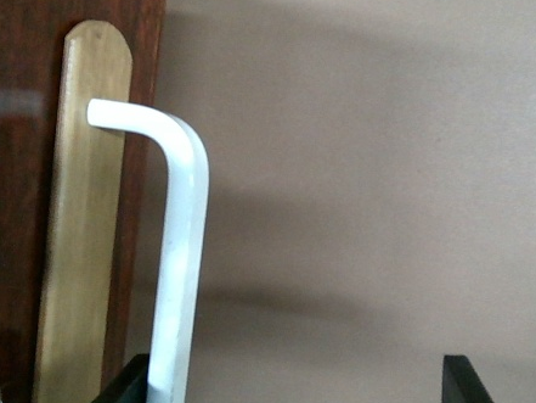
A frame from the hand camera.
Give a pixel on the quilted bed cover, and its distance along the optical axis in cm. no quilted bed cover visible
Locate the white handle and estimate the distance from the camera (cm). (178, 270), 13 cm
